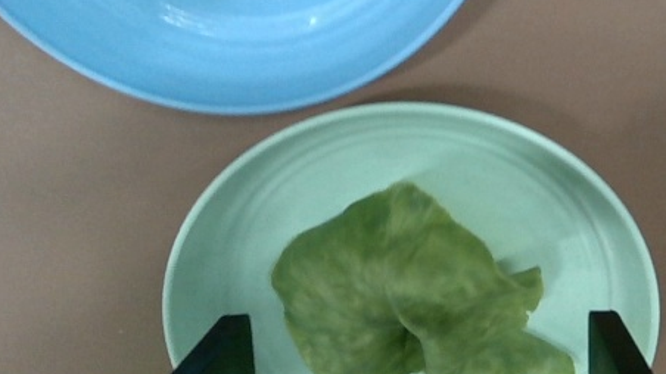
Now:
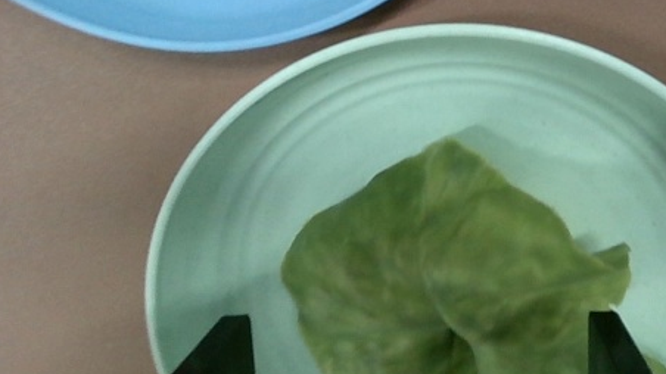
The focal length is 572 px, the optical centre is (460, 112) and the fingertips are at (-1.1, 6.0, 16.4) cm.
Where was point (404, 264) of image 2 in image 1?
[371, 278]
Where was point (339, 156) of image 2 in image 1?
[321, 190]
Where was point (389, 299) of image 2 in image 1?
[358, 304]
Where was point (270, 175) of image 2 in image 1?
[264, 203]
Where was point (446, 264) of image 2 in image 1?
[403, 280]
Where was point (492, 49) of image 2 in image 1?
[445, 118]
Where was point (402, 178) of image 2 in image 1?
[372, 210]
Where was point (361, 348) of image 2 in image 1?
[335, 340]
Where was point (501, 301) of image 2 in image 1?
[444, 308]
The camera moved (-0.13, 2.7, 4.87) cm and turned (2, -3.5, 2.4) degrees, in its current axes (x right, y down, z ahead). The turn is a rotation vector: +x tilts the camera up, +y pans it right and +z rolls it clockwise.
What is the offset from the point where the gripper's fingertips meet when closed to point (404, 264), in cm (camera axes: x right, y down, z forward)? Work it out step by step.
Match in image 1: (371, 278)
Lens distortion: small
With the camera's turn undone = (371, 278) rotated by (-2, 3.5, -2.4) degrees = (413, 301)
Disparity in y = 301 - 264 = 37 px
Pixels from centre = 301 - 112 = 189 px
Depth = (focal length · move down - pixels from centre · move ahead) / disparity = (572 · 2.7 - 189 · 4.87) / 37 = (1544.4 - 920.43) / 37 = 623.97 / 37 = 16.9 cm
Right of the camera = (x - centre x) · depth / focal length = (404 - 460) · 16.9 / 572 = -1.7 cm
Down from the camera = (y - centre y) · depth / focal length = (264 - 112) · 16.9 / 572 = 4.5 cm
From the fingertips = (right, down, depth) - fingertips = (-1.7, 4.5, 16.9) - (-1.1, 6.0, 16.4) = (-0.6, -1.5, 0.5) cm
If I closed now, would that point be between the fingertips? maybe
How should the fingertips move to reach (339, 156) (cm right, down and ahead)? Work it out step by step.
Match in image 1: (321, 190)
Lens distortion: small
With the camera's turn undone = (321, 190) rotated by (-2, 3.5, -2.4) degrees = (361, 214)
Disparity in y = 214 - 156 = 58 px
Pixels from centre = 214 - 112 = 102 px
Depth = (focal length · move down - pixels from centre · move ahead) / disparity = (572 · 2.7 - 102 · 4.87) / 58 = (1544.4 - 496.74) / 58 = 1047.66 / 58 = 18.1 cm
Right of the camera = (x - centre x) · depth / focal length = (339 - 460) · 18.1 / 572 = -3.8 cm
Down from the camera = (y - centre y) · depth / focal length = (156 - 112) · 18.1 / 572 = 1.4 cm
From the fingertips = (right, down, depth) - fingertips = (-3.8, 1.4, 18.1) - (-1.1, 6.0, 16.4) = (-2.7, -4.6, 1.7) cm
If I closed now, would that point be between the fingertips? no
